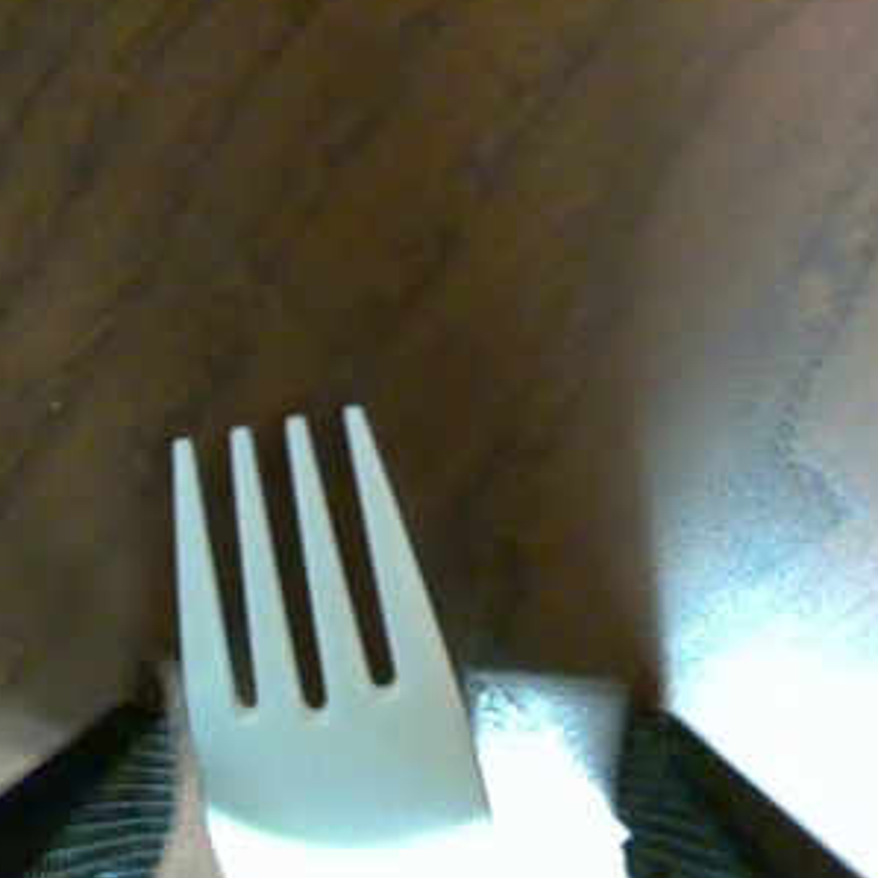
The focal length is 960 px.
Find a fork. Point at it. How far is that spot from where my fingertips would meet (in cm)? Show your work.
Where the fingertips would meet: pixel (388, 783), depth ~ 9.5 cm
Fork: pixel (345, 788), depth ~ 8.3 cm
Forward = object depth - fingertip depth = 8.3 - 9.5 = -1.2 cm
Right of the fingertips ~ -0.4 cm
Down from the fingertips ~ -0.4 cm
Straight-line distance = sqrt(forward**2 + right**2 + down**2) = sqrt((-1.2)**2 + (-0.4)**2 + (-0.4)**2) = 1.3 cm
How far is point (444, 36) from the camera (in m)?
0.073
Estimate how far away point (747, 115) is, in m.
0.074
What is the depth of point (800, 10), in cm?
7.2
